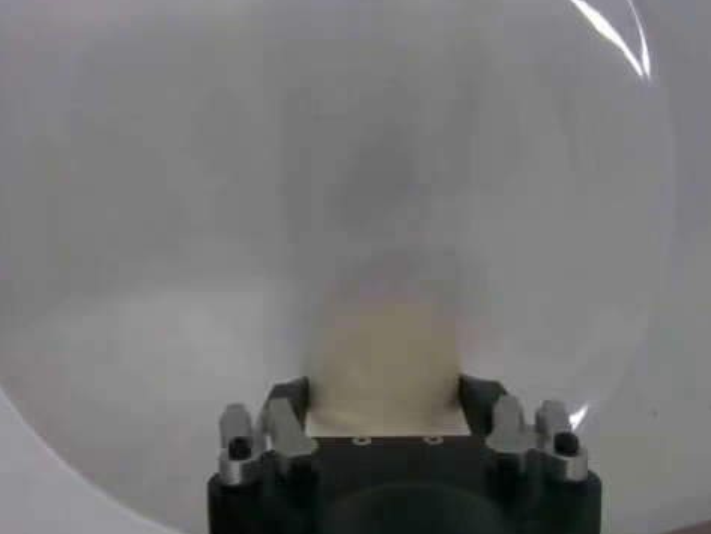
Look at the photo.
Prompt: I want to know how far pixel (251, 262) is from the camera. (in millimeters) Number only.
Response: 219

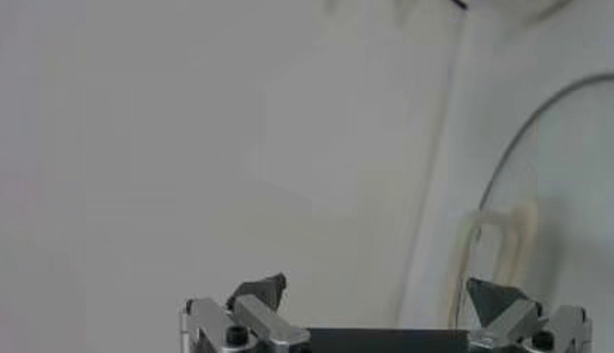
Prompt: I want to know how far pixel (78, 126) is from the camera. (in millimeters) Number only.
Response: 662

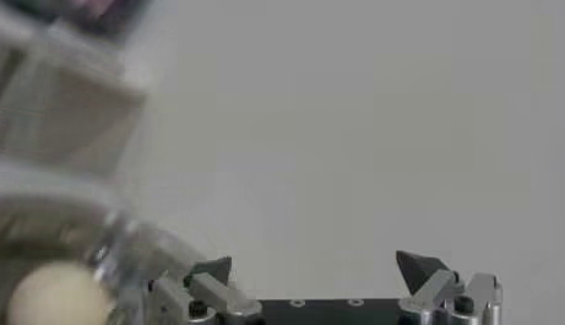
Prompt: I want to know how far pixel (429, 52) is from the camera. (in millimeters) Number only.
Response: 571

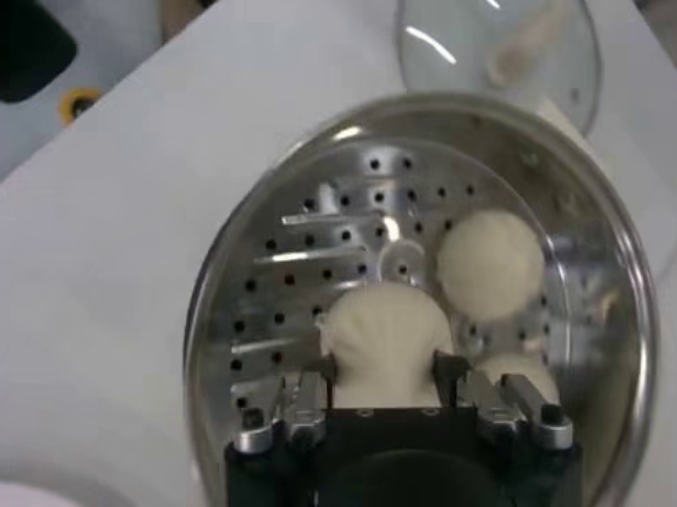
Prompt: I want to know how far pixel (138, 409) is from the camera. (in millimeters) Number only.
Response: 392

